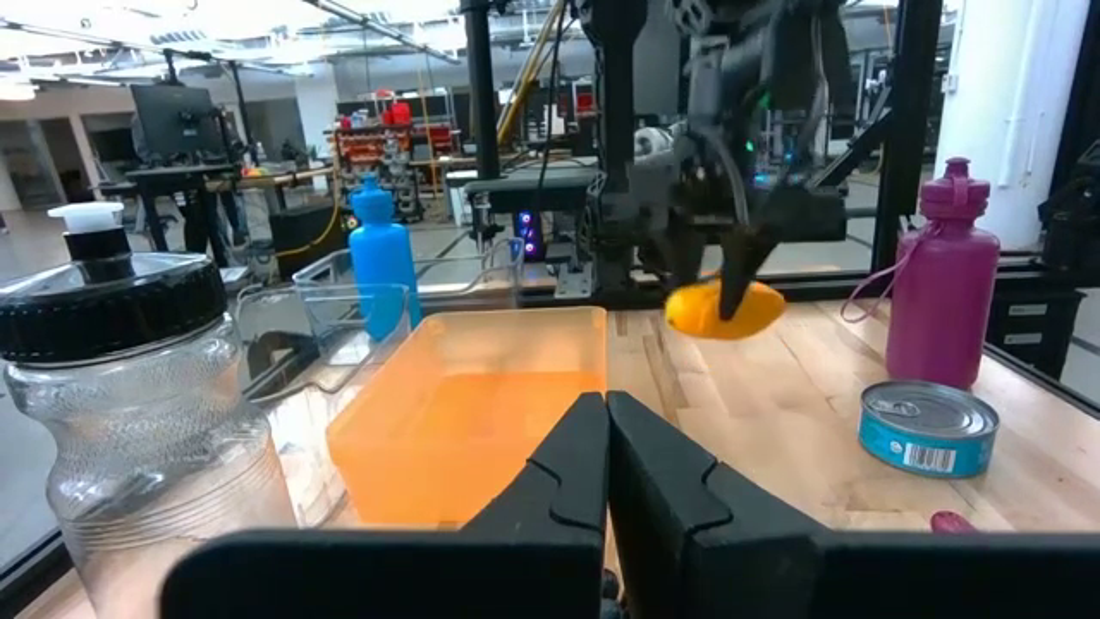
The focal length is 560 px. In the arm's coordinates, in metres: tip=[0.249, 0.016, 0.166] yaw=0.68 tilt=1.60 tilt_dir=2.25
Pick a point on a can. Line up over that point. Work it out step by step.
Can: at (930, 427)
Going straight down, the gripper lands: below the image
Offset right in the image: about 0.235 m
Offset up in the image: about 0.240 m
Image right, in the arm's axes = (cos(yaw), sin(yaw)) = (cos(0.68), sin(0.68)) = (0.778, 0.629)
Image up, in the arm's axes = (-sin(yaw), cos(yaw)) = (-0.629, 0.778)
Move = offset right * image right + offset up * image up = 0.235 * (0.778, 0.629) + 0.240 * (-0.629, 0.778) = (0.032, 0.335) m
Goal = tip + move = (0.249, 0.016) + (0.032, 0.335) = (0.281, 0.351) m
Length of the move = sqrt(0.032^2 + 0.335^2) = 0.337 m
Lined up before the move (within 0.02 m)? 0.337 >= 0.02, so no
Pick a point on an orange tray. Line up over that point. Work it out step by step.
Orange tray: at (487, 394)
Going straight down, the gripper lands: below the image
Offset right in the image: about -0.094 m
Offset up in the image: about 0.395 m
Image right, in the arm's axes = (cos(yaw), sin(yaw)) = (cos(0.68), sin(0.68)) = (0.778, 0.629)
Image up, in the arm's axes = (-sin(yaw), cos(yaw)) = (-0.629, 0.778)
Move = offset right * image right + offset up * image up = -0.094 * (0.778, 0.629) + 0.395 * (-0.629, 0.778) = (-0.322, 0.248) m
Goal = tip + move = (0.249, 0.016) + (-0.322, 0.248) = (-0.073, 0.264) m
Length of the move = sqrt((-0.322)^2 + 0.248^2) = 0.406 m
Lined up before the move (within 0.02 m)? 0.406 >= 0.02, so no
